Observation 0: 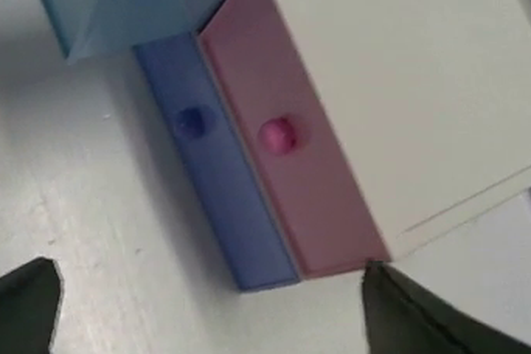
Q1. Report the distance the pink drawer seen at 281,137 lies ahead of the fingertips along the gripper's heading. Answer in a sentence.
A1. The fingertips would draw level with the pink drawer seen at 281,137 after a forward move of 5.3 in.

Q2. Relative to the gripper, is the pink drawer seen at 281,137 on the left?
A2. nope

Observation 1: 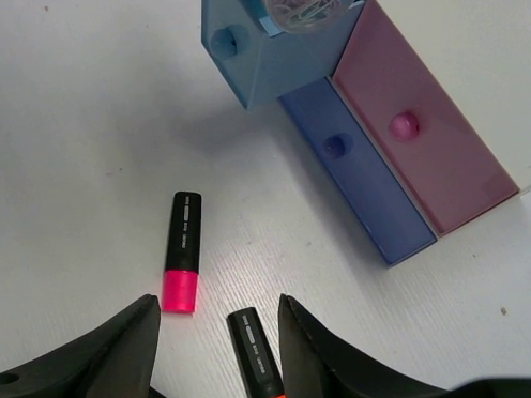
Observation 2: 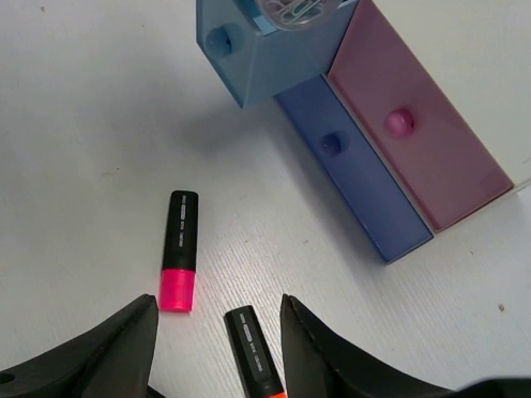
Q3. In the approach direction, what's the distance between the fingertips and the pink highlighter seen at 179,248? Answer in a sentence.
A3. Only counting the approach direction, the pink highlighter seen at 179,248 is forward of the fingertip plane by 5.6 in.

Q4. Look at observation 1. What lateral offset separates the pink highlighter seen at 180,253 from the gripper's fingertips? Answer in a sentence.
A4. The TCP must translate sideways to align with the pink highlighter seen at 180,253, by 1.6 in left.

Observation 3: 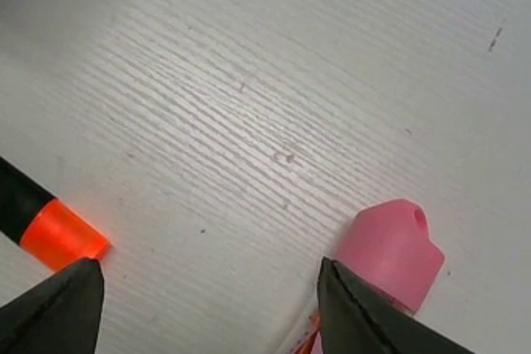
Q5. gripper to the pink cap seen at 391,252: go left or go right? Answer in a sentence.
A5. To bring the tool in line with the pink cap seen at 391,252, nudge it right.

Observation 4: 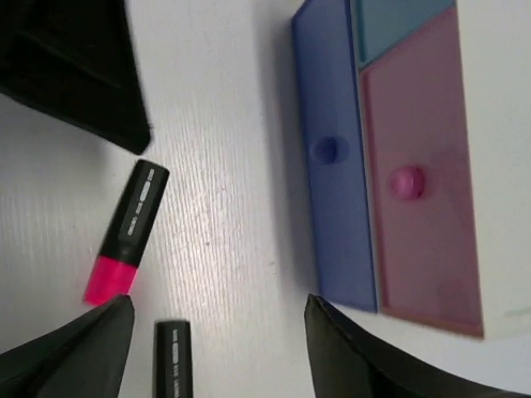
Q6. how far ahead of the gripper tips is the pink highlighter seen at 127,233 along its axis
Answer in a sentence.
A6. Measured along the approach axis, the fingertips are short of the pink highlighter seen at 127,233 by 4.3 in.

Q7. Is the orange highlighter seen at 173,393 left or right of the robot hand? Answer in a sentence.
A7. With the gripper as reference, the orange highlighter seen at 173,393 sits to the left.

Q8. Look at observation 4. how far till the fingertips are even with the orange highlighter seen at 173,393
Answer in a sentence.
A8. Moving straight along its axis, the tool tip reaches the level of the orange highlighter seen at 173,393 after 1.2 in.

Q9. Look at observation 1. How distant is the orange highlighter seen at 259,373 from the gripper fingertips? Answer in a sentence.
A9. Measured from the fingertips, the orange highlighter seen at 259,373 is 7.4 in away.

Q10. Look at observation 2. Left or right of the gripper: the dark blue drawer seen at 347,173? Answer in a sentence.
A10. Relative to my fingers, the dark blue drawer seen at 347,173 is on my right.

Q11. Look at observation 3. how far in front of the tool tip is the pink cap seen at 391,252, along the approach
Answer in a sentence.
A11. The remaining forward travel before the fingers are even with the pink cap seen at 391,252 is 2.4 in.

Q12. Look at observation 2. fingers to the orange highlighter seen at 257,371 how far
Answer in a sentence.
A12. The gap from the gripper tips to the orange highlighter seen at 257,371 is around 7.4 in.

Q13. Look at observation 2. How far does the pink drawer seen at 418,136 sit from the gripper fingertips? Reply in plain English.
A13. Straight-line range from the fingertips to the pink drawer seen at 418,136: 7.9 in.

